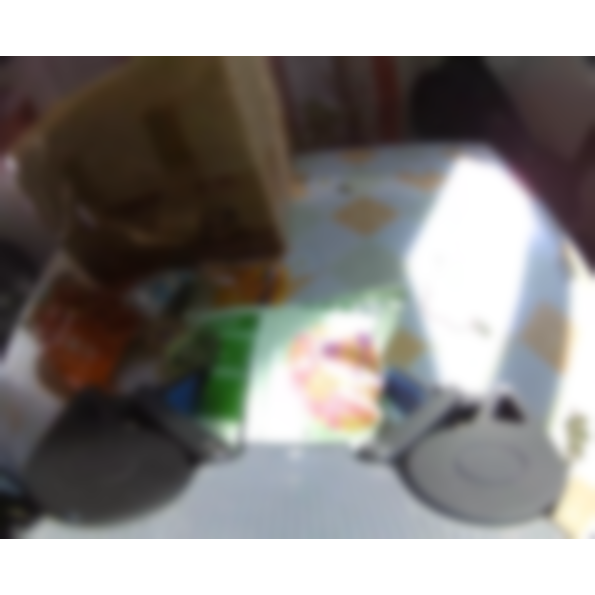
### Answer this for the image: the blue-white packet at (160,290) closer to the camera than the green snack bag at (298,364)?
No.

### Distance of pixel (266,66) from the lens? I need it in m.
0.213

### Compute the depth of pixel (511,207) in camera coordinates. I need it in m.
0.241

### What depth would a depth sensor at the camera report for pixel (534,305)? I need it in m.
0.173

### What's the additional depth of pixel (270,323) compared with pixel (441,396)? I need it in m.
0.043

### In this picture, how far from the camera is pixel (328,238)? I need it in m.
0.268

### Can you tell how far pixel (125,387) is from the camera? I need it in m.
0.220

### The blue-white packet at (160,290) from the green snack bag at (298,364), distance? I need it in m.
0.176

